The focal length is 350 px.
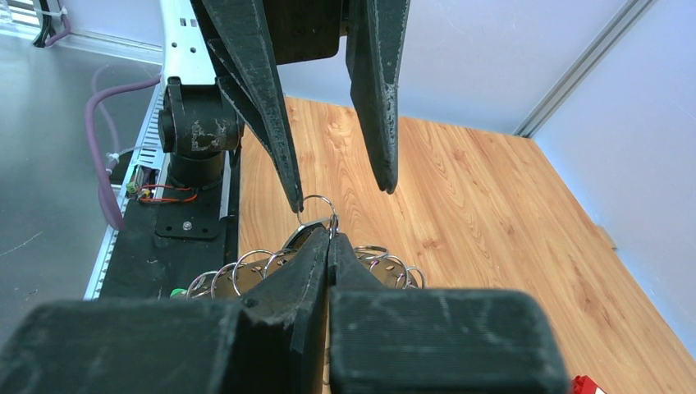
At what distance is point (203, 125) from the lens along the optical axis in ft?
1.198

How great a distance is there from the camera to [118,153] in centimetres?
46.4

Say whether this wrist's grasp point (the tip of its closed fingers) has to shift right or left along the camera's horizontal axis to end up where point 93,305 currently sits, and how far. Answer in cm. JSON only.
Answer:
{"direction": "left", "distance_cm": 1.9}

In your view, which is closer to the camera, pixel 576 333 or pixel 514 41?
pixel 576 333

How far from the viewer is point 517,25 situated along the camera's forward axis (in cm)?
69.6

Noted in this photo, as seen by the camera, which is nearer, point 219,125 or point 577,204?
point 219,125

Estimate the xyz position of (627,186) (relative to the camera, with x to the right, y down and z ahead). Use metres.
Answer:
(0.554, -0.016, 0.682)

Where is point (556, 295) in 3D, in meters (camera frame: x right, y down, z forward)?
(0.335, 0.158, 0.553)

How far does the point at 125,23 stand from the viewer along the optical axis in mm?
597

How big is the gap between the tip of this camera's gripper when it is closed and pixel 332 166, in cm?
43.7

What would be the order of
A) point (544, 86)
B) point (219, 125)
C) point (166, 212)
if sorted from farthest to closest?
point (544, 86)
point (166, 212)
point (219, 125)

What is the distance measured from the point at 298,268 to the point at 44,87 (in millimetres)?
597

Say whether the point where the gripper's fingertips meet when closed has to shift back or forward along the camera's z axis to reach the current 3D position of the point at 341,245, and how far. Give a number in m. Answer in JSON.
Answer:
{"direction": "back", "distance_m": 0.028}

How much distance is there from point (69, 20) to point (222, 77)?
0.618 metres

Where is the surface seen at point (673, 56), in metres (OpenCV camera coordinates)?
(0.594, -0.250, 0.631)

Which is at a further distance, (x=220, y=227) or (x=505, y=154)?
(x=505, y=154)

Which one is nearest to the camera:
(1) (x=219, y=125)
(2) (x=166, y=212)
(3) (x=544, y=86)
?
(1) (x=219, y=125)

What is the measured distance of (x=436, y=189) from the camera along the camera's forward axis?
0.628 m

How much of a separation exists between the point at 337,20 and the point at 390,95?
5.5cm

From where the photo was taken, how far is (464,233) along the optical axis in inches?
22.71

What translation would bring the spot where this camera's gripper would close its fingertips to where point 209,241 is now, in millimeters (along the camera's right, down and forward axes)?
(-157, 38, 274)

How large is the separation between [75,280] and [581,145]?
92.6cm

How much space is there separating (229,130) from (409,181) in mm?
340

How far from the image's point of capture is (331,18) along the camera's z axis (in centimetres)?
15.7

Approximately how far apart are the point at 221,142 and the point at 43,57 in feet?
1.283

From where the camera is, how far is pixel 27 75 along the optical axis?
1.643 feet

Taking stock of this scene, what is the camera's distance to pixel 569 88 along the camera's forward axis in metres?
0.803
